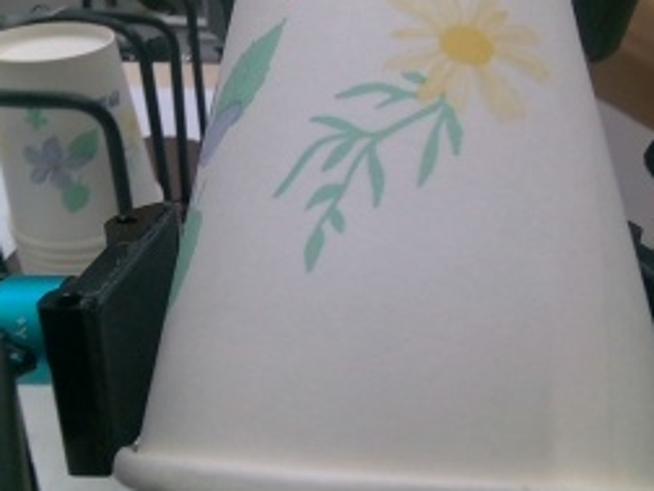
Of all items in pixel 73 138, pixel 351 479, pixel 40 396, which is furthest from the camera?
pixel 40 396

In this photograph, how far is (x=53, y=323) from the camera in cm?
7.1

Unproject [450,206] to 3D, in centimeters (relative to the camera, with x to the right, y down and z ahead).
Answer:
(1.3, -0.4, 6.0)

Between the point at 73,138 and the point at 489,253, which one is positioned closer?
the point at 489,253

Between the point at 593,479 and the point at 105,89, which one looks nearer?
the point at 593,479

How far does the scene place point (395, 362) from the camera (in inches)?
2.13

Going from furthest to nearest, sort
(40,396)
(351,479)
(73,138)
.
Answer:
(40,396), (73,138), (351,479)

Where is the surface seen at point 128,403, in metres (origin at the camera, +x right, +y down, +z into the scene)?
(-0.028, 0.023, 0.080)

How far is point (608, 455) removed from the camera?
0.172 ft

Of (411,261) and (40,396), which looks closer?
(411,261)

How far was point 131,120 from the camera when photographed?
9.61 inches

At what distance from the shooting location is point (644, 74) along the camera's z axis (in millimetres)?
293

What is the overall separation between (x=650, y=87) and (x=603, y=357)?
296mm

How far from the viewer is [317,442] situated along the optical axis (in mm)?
52

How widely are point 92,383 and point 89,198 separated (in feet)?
0.59

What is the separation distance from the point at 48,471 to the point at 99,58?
16.6cm

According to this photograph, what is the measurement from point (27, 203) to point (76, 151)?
0.112 ft

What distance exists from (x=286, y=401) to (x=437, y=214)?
0.080 feet

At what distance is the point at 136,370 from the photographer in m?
0.08

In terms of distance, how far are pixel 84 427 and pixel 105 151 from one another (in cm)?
17.8

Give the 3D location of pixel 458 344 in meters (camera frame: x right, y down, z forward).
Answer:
(0.013, 0.009, 0.055)

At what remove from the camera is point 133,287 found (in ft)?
0.27

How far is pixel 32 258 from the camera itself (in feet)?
0.83
